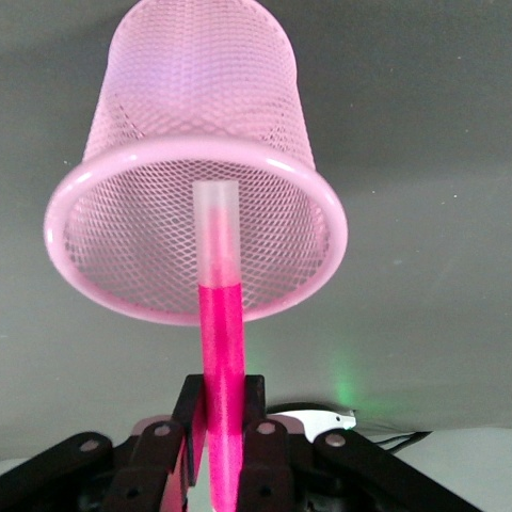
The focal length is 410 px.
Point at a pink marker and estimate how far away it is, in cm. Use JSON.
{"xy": [217, 197], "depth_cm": 12.5}
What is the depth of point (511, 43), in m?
0.178
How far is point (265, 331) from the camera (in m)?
0.391
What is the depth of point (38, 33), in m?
0.163
